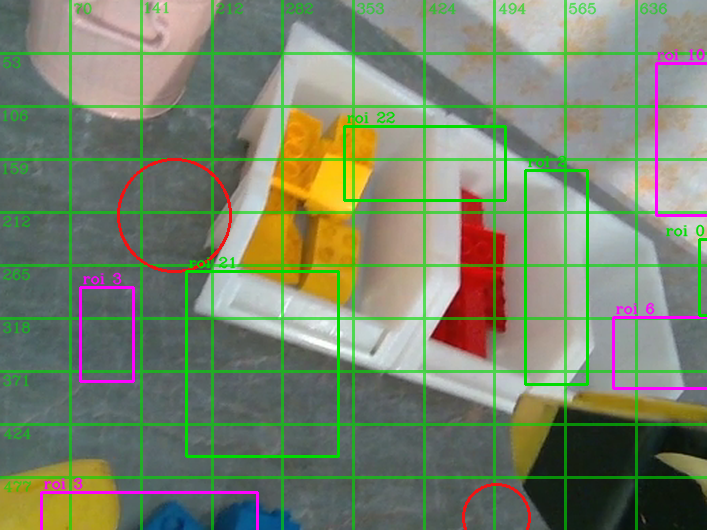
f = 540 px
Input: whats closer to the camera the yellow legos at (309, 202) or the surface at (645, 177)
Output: yellow legos at (309, 202)
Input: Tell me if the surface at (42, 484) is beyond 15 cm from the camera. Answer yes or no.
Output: No
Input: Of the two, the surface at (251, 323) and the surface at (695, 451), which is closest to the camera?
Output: surface at (695, 451)
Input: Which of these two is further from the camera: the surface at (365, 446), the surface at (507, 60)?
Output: surface at (507, 60)
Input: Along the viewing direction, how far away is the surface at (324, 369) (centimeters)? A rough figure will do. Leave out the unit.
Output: 33
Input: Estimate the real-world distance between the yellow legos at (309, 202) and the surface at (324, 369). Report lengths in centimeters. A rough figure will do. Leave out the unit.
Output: 11
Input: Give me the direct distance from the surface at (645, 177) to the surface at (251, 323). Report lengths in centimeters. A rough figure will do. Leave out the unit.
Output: 58
